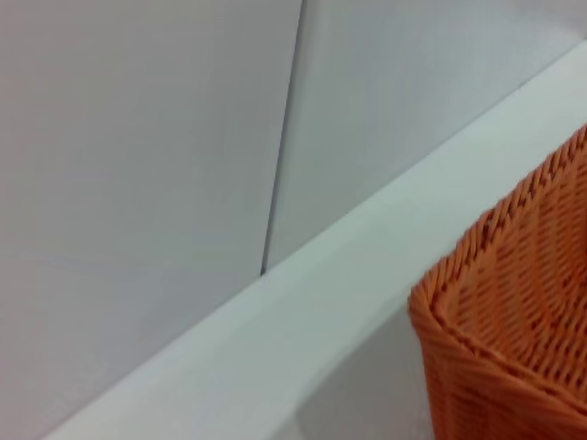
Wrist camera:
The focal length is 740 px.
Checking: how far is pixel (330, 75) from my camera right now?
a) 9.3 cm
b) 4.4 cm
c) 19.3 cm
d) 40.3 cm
d
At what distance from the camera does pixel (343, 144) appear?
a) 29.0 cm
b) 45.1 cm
b
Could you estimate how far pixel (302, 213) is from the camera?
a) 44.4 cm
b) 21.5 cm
a
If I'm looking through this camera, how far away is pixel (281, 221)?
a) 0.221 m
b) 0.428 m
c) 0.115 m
b
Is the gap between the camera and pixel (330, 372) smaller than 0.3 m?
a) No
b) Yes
a
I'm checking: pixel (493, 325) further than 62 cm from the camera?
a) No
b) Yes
a
